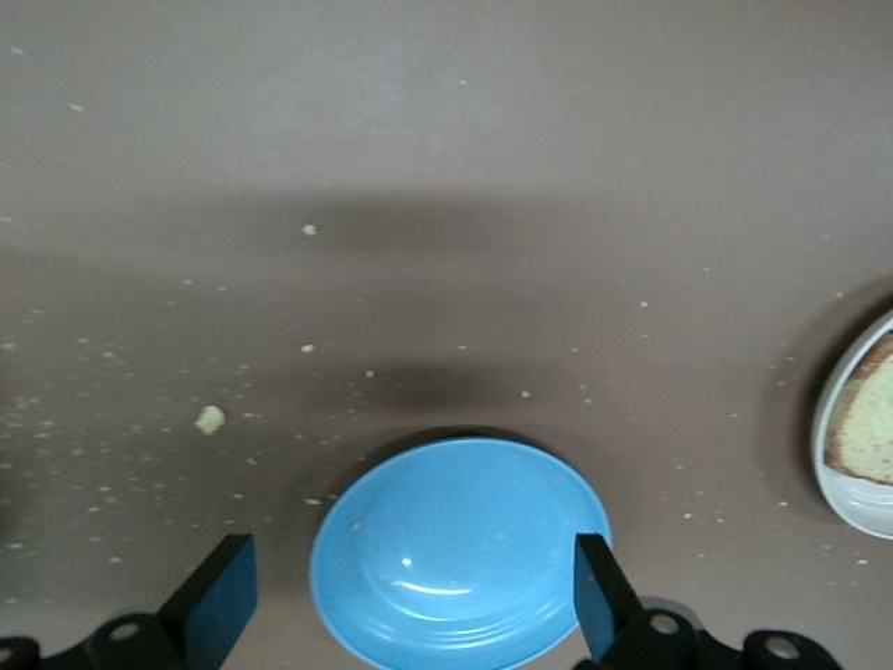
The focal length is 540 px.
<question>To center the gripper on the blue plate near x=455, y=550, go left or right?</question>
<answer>Should be right.</answer>
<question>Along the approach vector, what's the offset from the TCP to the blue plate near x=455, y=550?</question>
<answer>Approximately 7.9 in.</answer>
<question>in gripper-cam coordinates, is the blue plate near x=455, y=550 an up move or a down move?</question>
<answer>That's a move down.</answer>
